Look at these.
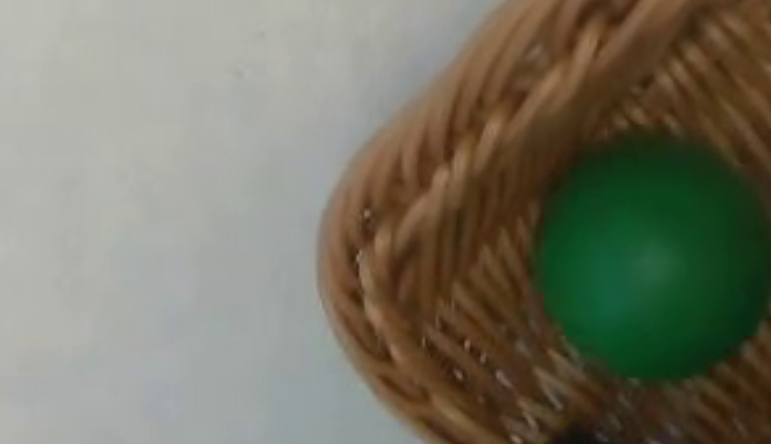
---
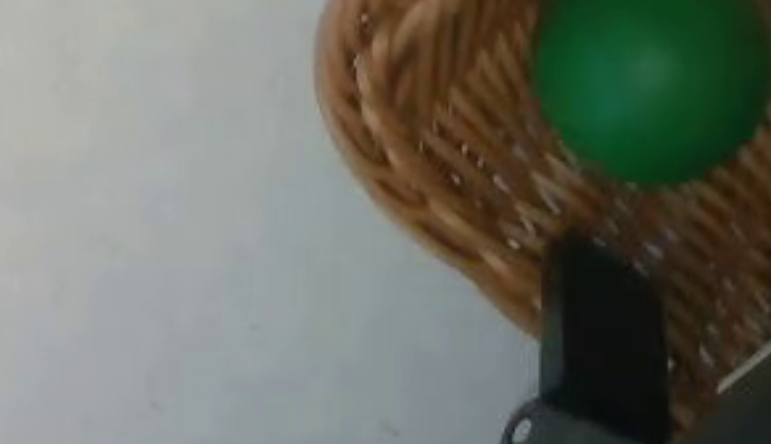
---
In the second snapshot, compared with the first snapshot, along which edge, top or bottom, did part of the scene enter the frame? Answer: bottom
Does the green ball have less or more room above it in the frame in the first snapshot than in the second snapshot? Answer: more
